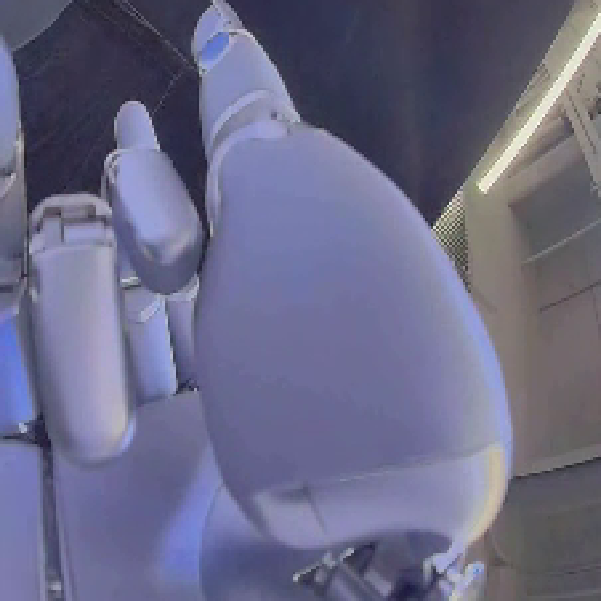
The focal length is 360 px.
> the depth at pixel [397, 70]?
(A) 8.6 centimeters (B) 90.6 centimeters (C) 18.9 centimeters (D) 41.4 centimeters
B
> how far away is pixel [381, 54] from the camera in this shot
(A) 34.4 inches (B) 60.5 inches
A
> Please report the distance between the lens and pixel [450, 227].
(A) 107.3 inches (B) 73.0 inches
B
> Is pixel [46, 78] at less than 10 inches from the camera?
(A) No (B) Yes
A
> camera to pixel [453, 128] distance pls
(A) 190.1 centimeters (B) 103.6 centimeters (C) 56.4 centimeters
B
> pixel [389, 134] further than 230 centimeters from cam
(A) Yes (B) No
B
